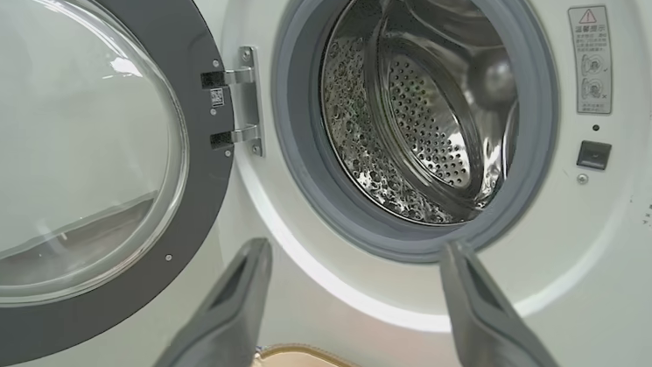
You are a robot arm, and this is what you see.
What's the distance to pixel (277, 108) from the camera position? I need it in inches.
Answer: 21.0 in
Quick one: pixel (358, 95) nearer the lens than pixel (14, 166)? Answer yes or no.
Answer: no
Where along the depth axis is pixel (185, 200), counting from the camera? I need it in inches.
Answer: 19.9 in
Is it pixel (534, 158) or pixel (185, 51) that's closer to the camera?
Answer: pixel (534, 158)
What's the distance to pixel (7, 38) from the camera position? I need it in inches.
Answer: 14.2 in
